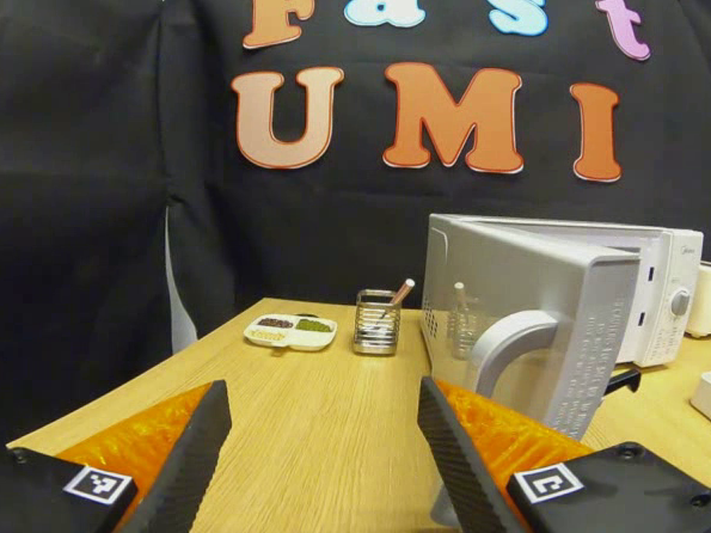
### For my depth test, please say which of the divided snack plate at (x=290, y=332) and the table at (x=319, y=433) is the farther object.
divided snack plate

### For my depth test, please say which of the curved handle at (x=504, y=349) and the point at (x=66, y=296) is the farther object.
point at (x=66, y=296)

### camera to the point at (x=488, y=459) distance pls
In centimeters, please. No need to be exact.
9

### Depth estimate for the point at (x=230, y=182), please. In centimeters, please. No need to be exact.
102

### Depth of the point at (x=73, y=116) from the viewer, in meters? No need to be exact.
0.62

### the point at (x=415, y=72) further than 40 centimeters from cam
yes

